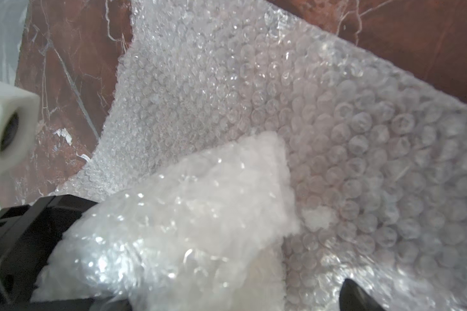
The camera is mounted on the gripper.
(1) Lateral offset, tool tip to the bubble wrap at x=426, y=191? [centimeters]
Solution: right by 9.2 cm
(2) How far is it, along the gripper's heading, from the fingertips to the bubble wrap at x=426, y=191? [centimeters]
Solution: around 3.0 cm
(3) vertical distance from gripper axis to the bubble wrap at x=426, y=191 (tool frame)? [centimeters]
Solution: up by 2.8 cm
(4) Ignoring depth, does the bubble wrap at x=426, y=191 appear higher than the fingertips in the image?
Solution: yes
